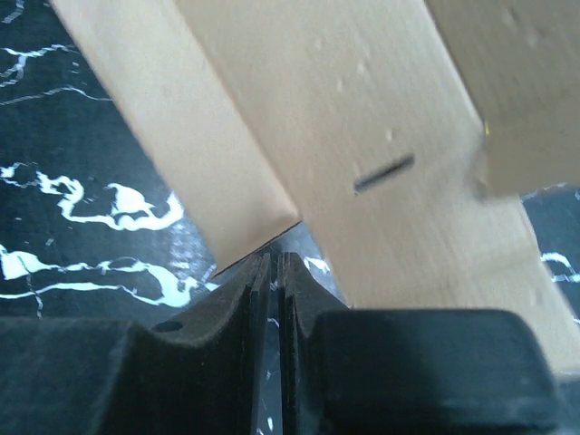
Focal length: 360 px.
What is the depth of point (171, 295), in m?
0.180
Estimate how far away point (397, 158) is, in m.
0.153
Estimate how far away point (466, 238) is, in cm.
15.4
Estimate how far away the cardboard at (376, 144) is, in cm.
16.3
